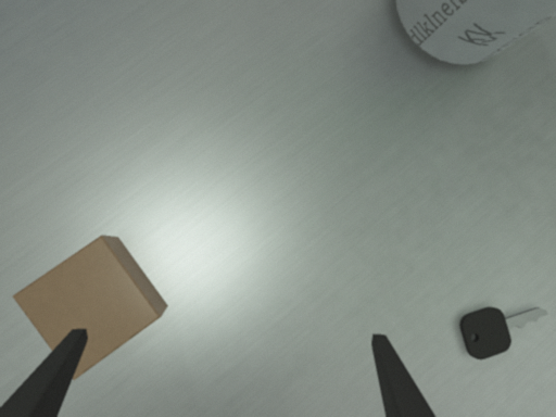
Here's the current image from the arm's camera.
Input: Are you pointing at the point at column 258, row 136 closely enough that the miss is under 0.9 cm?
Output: No.
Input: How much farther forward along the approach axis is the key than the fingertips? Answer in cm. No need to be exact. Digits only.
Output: 8
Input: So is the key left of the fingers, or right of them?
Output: right
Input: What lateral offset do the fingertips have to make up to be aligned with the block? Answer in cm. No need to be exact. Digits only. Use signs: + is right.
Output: -5
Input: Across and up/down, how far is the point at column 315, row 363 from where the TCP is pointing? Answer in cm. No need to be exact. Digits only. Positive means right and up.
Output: (+3, -7)
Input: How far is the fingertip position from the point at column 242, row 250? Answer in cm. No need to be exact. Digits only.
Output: 9
